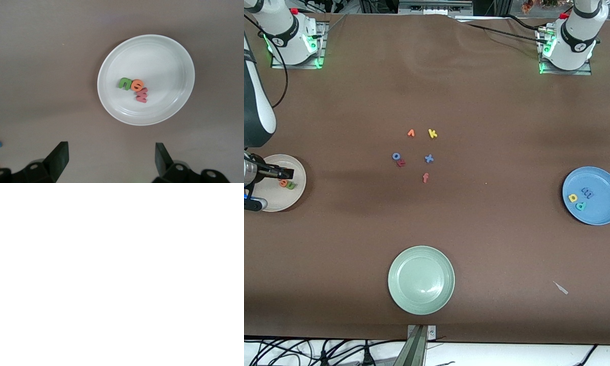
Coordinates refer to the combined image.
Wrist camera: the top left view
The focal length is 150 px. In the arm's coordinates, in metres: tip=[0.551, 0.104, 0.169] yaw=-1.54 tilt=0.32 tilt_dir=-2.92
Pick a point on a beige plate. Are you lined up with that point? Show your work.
Beige plate: at (178, 57)
Spot straight below the gripper: (111, 88)
Gap right in the picture ≈ 0.132 m
Gap up in the picture ≈ 0.064 m
Picture right, in the arm's axes = (cos(yaw), sin(yaw)) = (cos(-1.54), sin(-1.54)) = (0.031, -1.000)
Picture up, in the arm's axes = (-sin(yaw), cos(yaw)) = (1.000, 0.031)
Move = gap right * picture right + gap up * picture up = 0.132 * (0.031, -1.000) + 0.064 * (1.000, 0.031) = (0.068, -0.130) m
New position = tip + move = (0.551, 0.104) + (0.068, -0.130) = (0.619, -0.026) m
Distance to move = sqrt(0.068^2 + (-0.130)^2) = 0.147 m
Lined up (within 0.02 m)? 0.147 >= 0.02, so no
